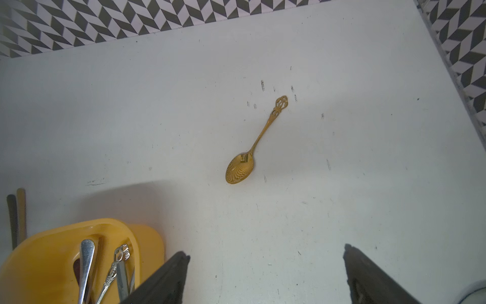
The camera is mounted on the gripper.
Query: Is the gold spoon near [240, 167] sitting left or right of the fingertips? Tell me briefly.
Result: Aligning the TCP with the gold spoon near [240, 167] requires a shift to the left.
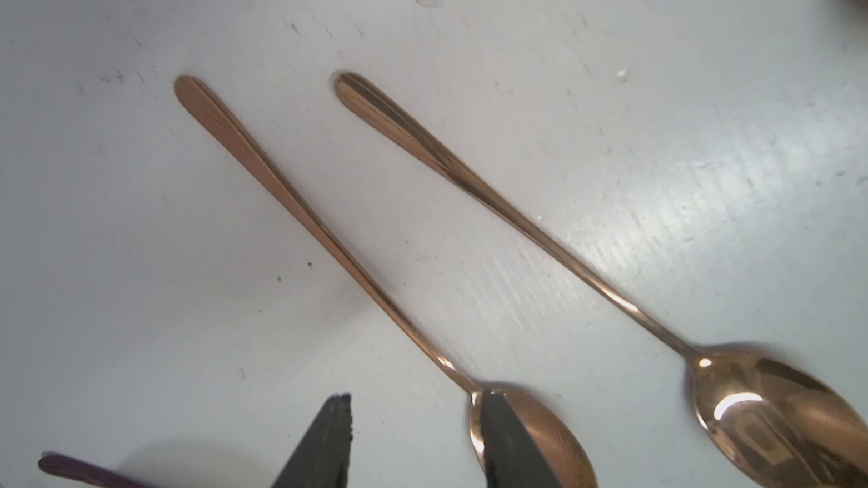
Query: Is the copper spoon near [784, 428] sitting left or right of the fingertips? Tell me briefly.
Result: Aligning the TCP with the copper spoon near [784, 428] requires a shift to the right.
